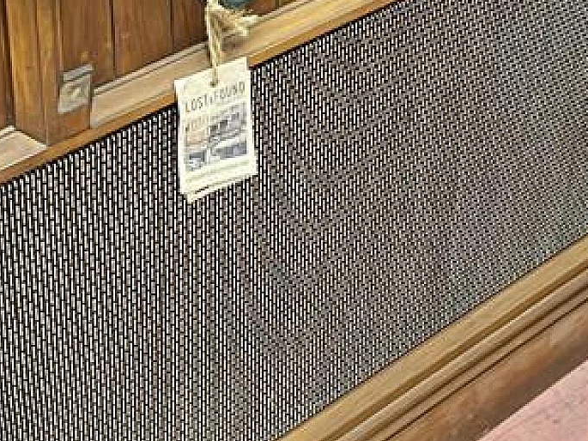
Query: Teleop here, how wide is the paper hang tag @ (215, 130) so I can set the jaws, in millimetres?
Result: Close to 59 millimetres.
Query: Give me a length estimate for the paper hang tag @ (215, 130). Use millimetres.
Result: Estimated 103 millimetres.
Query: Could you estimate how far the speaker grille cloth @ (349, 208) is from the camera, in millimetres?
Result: Looks like 1814 millimetres.
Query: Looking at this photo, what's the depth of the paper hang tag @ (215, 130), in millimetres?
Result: Roughly 1646 millimetres from the viewpoint.
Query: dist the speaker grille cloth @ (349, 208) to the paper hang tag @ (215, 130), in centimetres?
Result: I'd say 21.3 centimetres.
